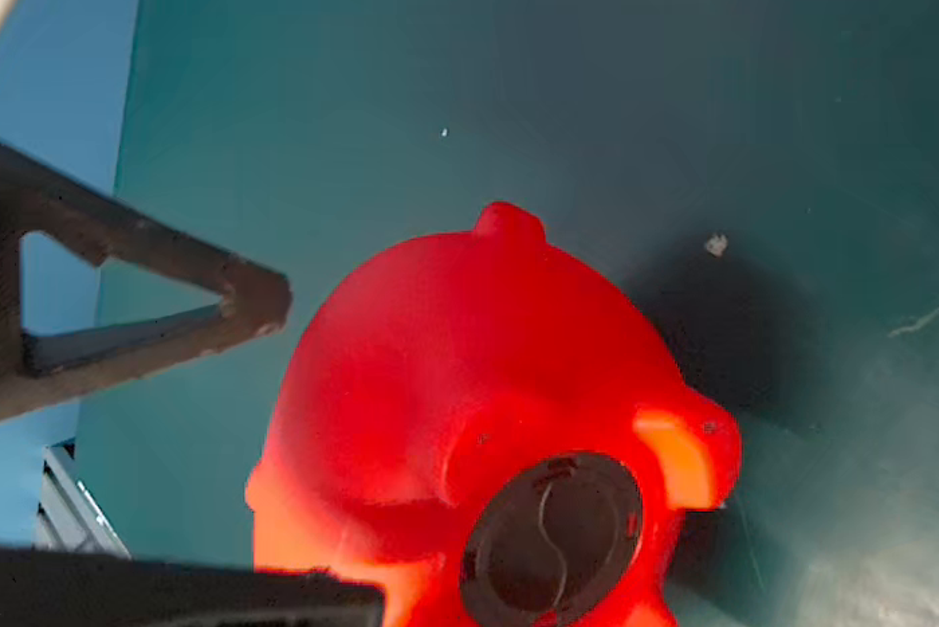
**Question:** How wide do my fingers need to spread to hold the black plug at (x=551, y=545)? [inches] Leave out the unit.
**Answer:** 1.7

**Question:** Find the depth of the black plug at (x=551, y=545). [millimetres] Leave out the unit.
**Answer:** 190

